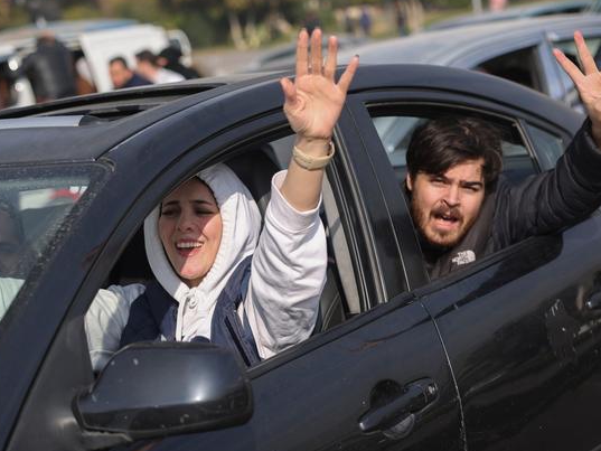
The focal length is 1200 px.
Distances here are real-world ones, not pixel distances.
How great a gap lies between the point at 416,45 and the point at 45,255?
4655mm

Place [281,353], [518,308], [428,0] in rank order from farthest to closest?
[428,0] > [518,308] > [281,353]

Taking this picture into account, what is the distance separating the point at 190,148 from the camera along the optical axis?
247cm

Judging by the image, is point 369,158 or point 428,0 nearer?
point 369,158

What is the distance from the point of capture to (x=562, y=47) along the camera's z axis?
23.1 ft

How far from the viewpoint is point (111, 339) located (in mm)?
2732

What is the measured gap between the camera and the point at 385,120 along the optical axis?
343 centimetres

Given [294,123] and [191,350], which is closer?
[191,350]

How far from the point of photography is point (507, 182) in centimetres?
350

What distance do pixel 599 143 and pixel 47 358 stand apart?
1721 millimetres

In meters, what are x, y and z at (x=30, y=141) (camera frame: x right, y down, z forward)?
(-0.58, -0.18, 2.59)

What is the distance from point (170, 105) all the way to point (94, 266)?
59cm

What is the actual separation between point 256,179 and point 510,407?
0.88 metres

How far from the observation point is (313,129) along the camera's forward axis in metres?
2.52

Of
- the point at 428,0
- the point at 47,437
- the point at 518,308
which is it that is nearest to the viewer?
the point at 47,437

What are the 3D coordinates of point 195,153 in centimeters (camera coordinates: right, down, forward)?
(-22, -15, 248)

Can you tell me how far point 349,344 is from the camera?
254cm

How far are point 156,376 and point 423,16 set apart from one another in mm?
65126

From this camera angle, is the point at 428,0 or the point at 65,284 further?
the point at 428,0

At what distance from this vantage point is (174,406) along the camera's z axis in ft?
6.62

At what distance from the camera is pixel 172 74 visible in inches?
413

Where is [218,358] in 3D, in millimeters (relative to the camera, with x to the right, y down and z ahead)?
(-141, 230, 2081)

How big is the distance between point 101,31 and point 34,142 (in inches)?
451
